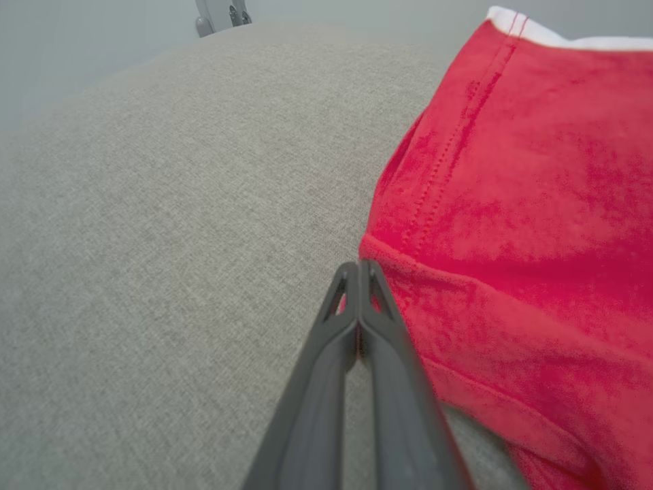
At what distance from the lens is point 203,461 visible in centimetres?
11.7

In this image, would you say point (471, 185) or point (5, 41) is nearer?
point (471, 185)

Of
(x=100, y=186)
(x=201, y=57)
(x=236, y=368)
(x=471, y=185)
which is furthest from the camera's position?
(x=201, y=57)

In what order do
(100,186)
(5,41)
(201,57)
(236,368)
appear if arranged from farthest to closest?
(5,41) > (201,57) > (100,186) > (236,368)

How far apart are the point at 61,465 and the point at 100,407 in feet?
0.075

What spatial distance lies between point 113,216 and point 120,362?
0.096 m

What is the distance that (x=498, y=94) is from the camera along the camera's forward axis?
121 millimetres

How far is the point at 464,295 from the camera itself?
9.5 cm

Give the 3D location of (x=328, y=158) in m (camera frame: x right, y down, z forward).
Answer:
(0.002, -0.052, 0.205)

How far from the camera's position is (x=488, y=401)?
9.1 cm

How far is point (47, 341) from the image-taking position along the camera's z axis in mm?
161

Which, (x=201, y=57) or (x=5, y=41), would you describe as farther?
(x=5, y=41)

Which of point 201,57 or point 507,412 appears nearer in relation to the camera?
point 507,412

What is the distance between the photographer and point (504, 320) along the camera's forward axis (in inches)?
3.49

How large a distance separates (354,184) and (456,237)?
92mm

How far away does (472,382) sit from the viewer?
9.3 centimetres

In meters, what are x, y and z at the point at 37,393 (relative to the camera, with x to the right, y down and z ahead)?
(-0.125, 0.064, 0.147)

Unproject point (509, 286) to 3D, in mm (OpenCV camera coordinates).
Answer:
(55, 13, 98)

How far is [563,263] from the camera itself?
0.095 m

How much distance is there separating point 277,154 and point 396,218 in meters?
0.127

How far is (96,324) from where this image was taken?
0.525 feet

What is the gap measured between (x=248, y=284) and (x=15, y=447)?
0.371 ft

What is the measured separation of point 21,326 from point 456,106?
8.89 inches
